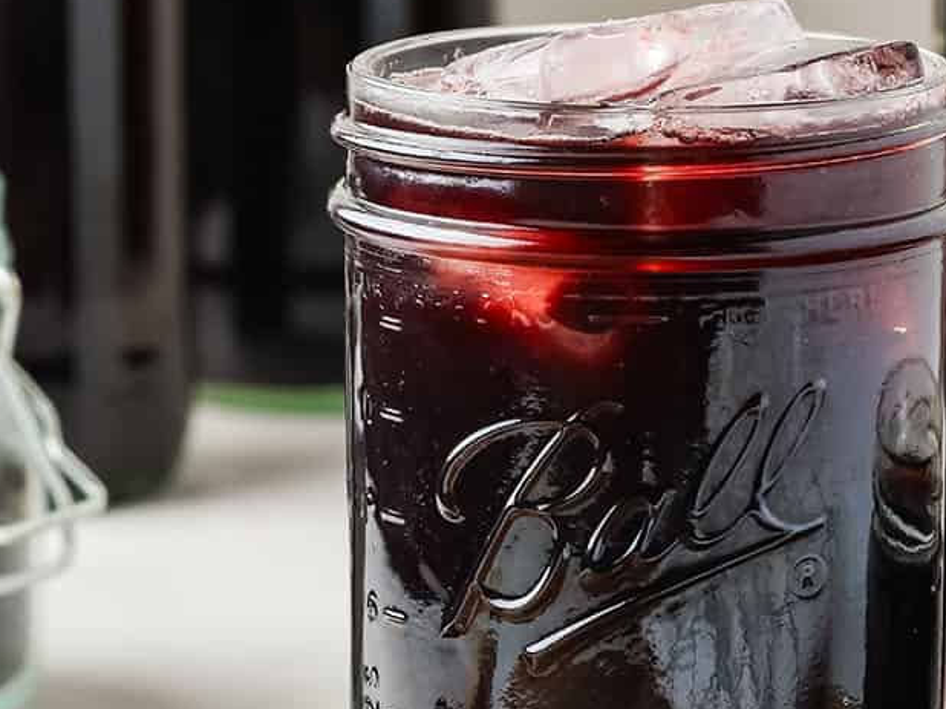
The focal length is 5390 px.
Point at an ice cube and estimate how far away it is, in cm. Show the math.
Position in the image: (671, 51)
Edge pixels: (542, 74), (799, 28)
Apparent span = sqrt((799 - 542)**2 + (74 - 28)**2) = 261 px
Real span ~ 3.6 cm
Distance = focal length * real span / apparent span = 5390 * 3.6 / 261 = 74.3 cm
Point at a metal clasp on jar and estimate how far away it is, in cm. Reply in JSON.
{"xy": [20, 426], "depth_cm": 87.6}
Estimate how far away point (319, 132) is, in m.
1.10
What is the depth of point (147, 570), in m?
0.97
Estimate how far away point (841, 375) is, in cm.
73.8
